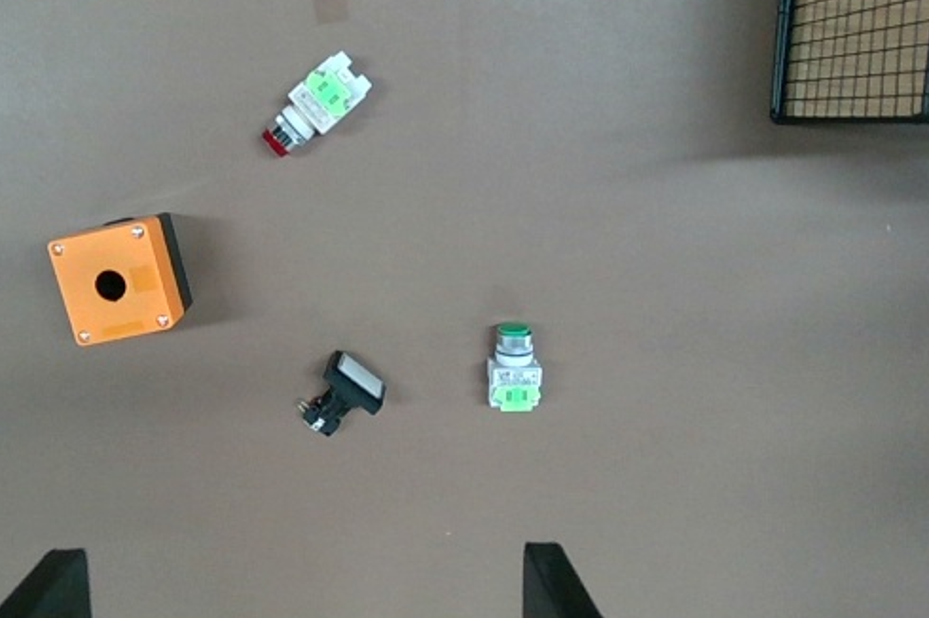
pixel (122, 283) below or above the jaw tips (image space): Above
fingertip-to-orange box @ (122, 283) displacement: Left 0.16 meters, up 0.03 meters, forward 0.36 meters
